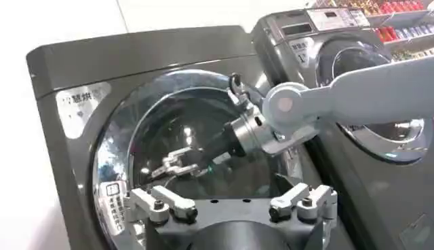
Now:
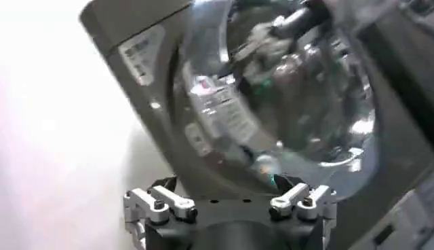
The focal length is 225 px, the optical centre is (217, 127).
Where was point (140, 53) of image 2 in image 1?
[77, 104]
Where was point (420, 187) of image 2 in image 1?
out of view
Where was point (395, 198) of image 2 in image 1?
out of view
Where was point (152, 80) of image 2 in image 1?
[79, 135]
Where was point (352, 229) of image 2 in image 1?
out of view
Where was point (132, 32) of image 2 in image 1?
[77, 83]
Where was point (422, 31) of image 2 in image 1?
[351, 143]
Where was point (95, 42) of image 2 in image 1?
[33, 82]
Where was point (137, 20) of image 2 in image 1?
[87, 73]
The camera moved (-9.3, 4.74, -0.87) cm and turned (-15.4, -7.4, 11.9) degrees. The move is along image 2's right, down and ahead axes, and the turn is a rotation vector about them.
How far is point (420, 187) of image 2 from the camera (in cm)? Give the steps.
In image 1: out of view, so can't triangulate
Depth ≈ 60.8 cm
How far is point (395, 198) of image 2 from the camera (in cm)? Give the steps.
In image 1: out of view, so can't triangulate
Depth ≈ 58.6 cm
